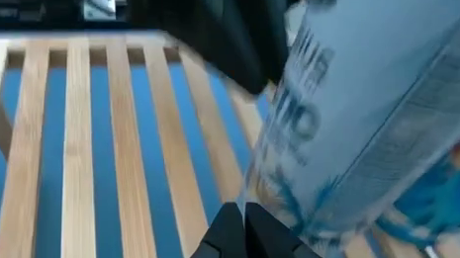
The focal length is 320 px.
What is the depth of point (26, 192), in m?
0.158
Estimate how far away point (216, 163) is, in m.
0.187
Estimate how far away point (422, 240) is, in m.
0.164
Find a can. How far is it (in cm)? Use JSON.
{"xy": [405, 65], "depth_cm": 7.2}
